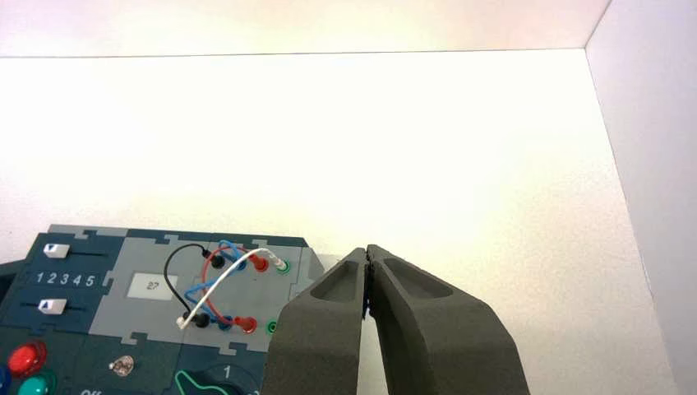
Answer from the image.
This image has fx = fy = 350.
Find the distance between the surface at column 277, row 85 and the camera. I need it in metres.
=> roughly 0.470 metres
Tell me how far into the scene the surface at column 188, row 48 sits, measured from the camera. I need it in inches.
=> roughly 20.6 inches
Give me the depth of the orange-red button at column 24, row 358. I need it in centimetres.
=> roughly 32.2 centimetres
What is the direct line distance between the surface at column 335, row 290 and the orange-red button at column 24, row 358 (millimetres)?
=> roughly 393 millimetres
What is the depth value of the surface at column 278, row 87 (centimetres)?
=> roughly 46.7 centimetres
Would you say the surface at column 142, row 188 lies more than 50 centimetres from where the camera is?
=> no
